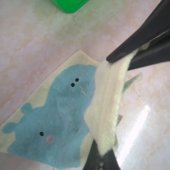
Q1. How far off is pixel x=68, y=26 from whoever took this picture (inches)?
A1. 11.1 in

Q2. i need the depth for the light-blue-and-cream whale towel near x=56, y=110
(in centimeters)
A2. 22.9 cm

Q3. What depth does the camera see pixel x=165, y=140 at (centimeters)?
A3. 19.0 cm

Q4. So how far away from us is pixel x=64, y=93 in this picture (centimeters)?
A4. 23.5 cm

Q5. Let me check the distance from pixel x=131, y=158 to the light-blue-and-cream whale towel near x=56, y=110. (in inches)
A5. 7.6 in

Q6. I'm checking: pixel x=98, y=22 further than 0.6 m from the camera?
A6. no

